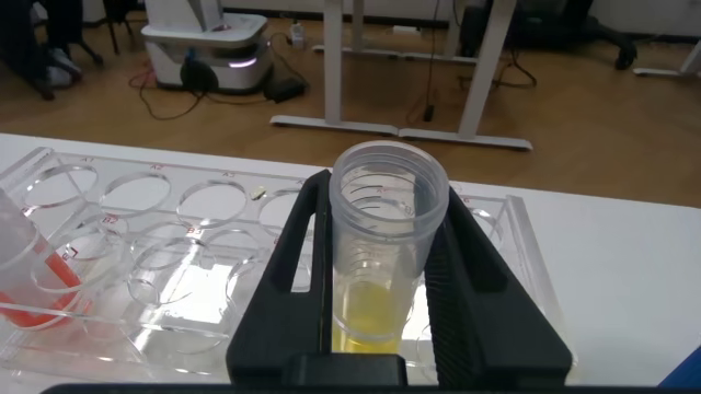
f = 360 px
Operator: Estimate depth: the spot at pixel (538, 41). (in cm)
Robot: 249.3 cm
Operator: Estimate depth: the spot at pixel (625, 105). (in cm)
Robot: 191.1 cm
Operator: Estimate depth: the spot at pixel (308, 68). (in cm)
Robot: 215.4 cm
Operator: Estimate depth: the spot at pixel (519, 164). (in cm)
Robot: 149.4 cm
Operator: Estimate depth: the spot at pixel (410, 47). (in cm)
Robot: 249.0 cm
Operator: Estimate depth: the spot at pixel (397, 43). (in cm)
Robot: 253.9 cm
